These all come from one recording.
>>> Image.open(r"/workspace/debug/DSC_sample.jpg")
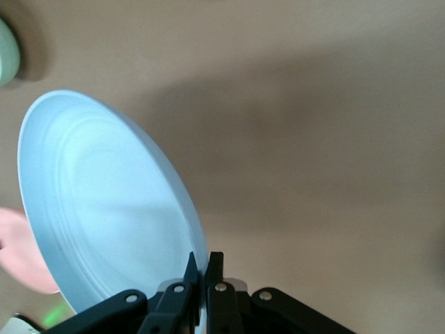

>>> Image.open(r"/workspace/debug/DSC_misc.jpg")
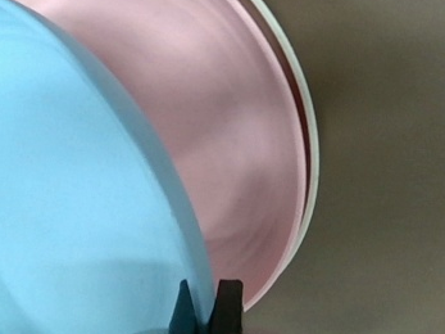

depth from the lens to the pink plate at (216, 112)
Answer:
The depth is 22.6 cm.
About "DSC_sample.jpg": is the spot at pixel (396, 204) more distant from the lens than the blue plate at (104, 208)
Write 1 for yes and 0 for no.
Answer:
1
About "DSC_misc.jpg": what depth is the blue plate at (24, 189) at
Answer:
Its depth is about 22.1 cm.
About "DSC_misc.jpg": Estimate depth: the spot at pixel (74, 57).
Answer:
14.2 cm, roughly.
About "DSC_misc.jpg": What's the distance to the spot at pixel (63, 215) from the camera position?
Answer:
Depth: 21.5 cm.
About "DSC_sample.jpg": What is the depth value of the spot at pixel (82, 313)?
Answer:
I'd say 10.1 cm.
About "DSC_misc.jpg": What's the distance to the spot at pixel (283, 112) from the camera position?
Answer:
The camera is 21.0 cm from the spot at pixel (283, 112).
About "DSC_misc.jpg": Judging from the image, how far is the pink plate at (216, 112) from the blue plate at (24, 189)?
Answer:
My estimate is 9.1 cm.
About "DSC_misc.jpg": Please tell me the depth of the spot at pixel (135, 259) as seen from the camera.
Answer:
Depth: 20.4 cm.
